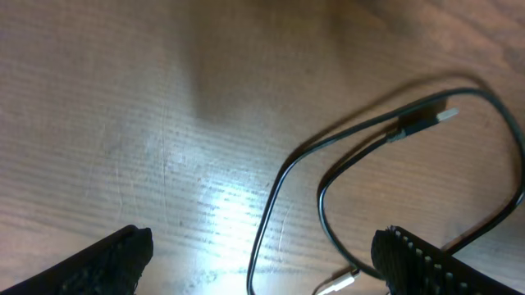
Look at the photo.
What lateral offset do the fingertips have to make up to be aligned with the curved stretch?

Measured left/right from the fingertips, the curved stretch sits 17.1 cm to the right.

